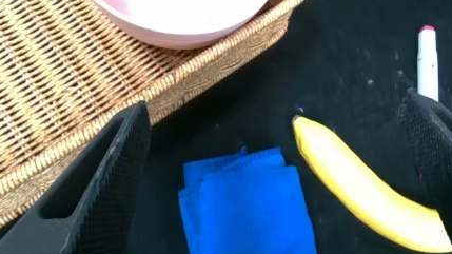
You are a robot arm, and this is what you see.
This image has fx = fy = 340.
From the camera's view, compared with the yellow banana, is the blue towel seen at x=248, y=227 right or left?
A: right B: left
B
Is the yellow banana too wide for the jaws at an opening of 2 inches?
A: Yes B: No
B
